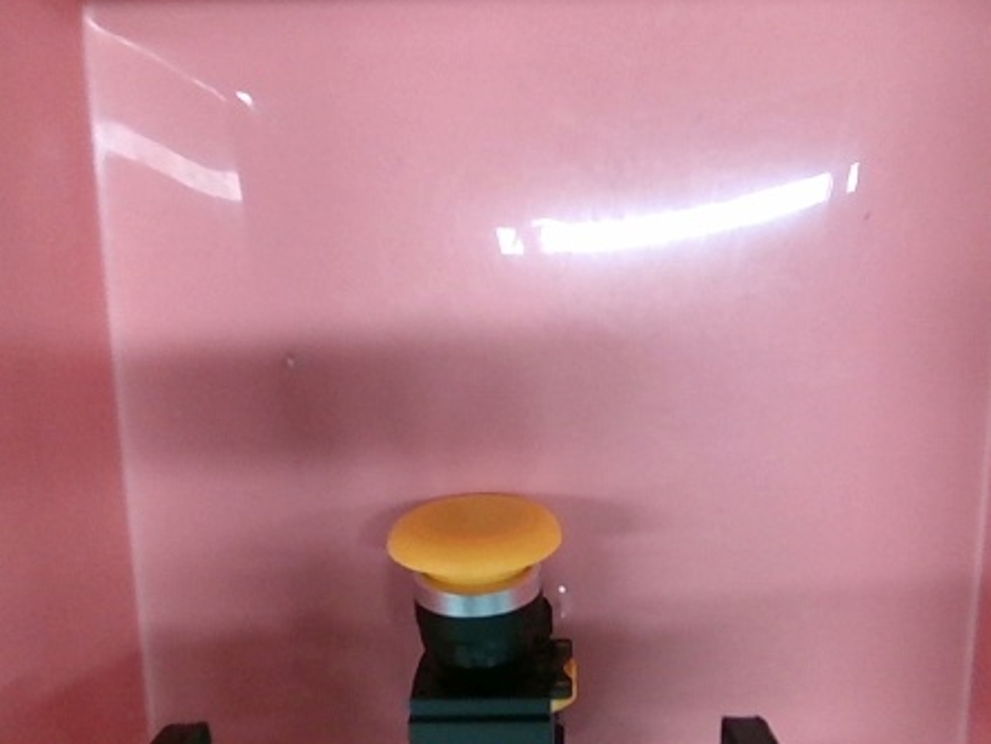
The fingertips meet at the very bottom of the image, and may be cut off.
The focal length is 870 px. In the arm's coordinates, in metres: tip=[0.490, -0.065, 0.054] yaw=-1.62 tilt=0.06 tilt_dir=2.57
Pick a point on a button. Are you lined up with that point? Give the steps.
Button: pixel (479, 642)
Where the gripper would land: (478, 668)
Error right in the image: about 0.000 m
Error up in the image: about 0.006 m
Image right, in the arm's axes = (cos(yaw), sin(yaw)) = (cos(-1.62), sin(-1.62)) = (-0.049, -0.999)
Image up, in the arm's axes = (-sin(yaw), cos(yaw)) = (0.999, -0.049)
Move = error right * image right + error up * image up = 0.000 * (-0.049, -0.999) + 0.006 * (0.999, -0.049) = (0.006, 0.000) m
New position = tip + move = (0.490, -0.065) + (0.006, 0.000) = (0.496, -0.065) m
Length of the move = sqrt(0.006^2 + 0.000^2) = 0.006 m
Lined up (within 0.02 m)? 0.006 < 0.02, so yes
